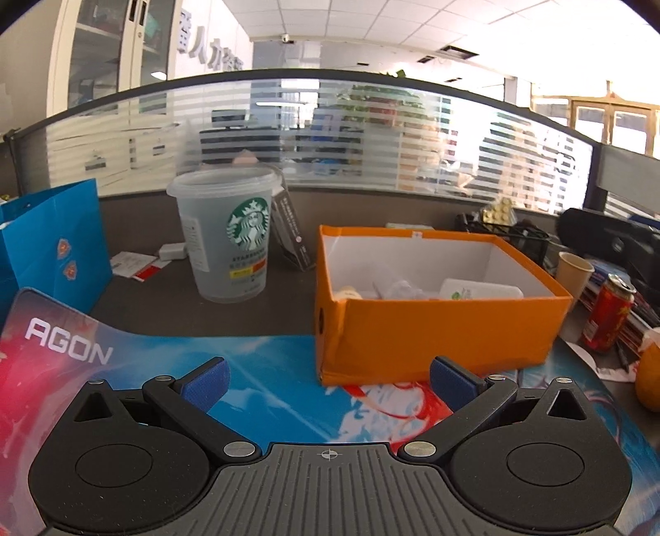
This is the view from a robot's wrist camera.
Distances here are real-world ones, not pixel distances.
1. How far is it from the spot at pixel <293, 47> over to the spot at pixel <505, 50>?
Looks like 321.1 cm.
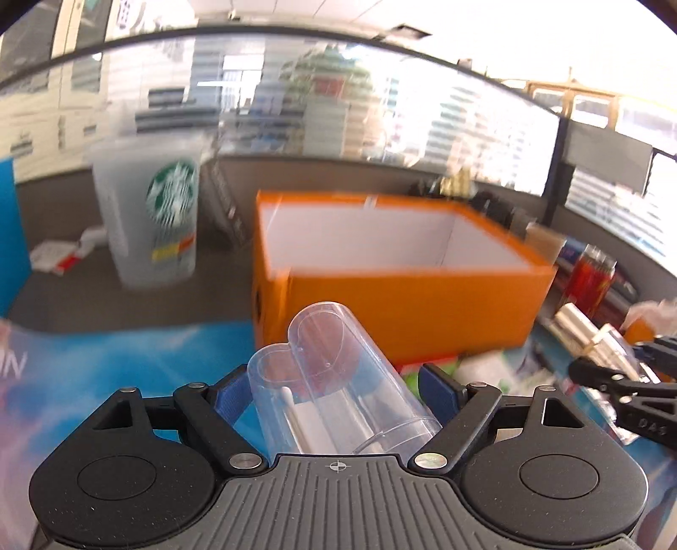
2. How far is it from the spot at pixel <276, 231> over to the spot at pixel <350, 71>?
Looks like 29.8 cm.
